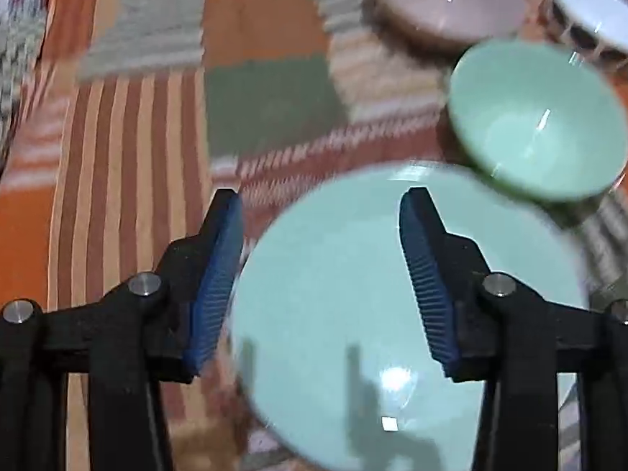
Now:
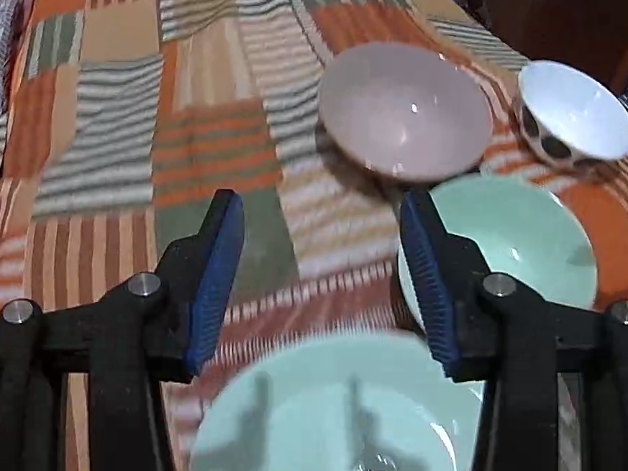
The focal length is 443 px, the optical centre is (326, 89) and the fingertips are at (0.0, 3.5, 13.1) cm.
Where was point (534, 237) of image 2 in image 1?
[561, 105]
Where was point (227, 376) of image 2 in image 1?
[277, 214]
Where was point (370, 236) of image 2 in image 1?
[417, 90]
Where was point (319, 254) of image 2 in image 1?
[370, 103]
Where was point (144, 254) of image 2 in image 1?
[193, 110]
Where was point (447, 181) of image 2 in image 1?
[485, 41]
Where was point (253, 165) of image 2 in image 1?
[301, 35]
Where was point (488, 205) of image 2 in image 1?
[519, 74]
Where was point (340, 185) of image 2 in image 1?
[387, 48]
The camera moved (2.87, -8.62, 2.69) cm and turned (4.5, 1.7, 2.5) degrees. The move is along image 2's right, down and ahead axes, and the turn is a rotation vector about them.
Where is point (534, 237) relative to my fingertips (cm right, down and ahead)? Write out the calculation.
In image 1: (561, 105)
Lens distortion: too large to triangulate
Depth by eye ≈ 30.1 cm
Right of the camera ≈ 16.0 cm
Down from the camera ≈ 11.5 cm
From the fingertips = (right, down, depth) - fingertips = (16.0, 11.5, 30.1) - (0.0, 3.5, 13.1) = (16.0, 8.0, 17.0) cm
Would closing now pinch that exact spot? no
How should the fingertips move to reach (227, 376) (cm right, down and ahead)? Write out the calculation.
In image 1: (277, 214)
Lens distortion: too large to triangulate
Depth by eye ≈ 24.2 cm
Right of the camera ≈ -6.5 cm
Down from the camera ≈ 19.0 cm
From the fingertips = (right, down, depth) - fingertips = (-6.5, 19.0, 24.2) - (0.0, 3.5, 13.1) = (-6.5, 15.5, 11.1) cm
Would closing now pinch that exact spot? no
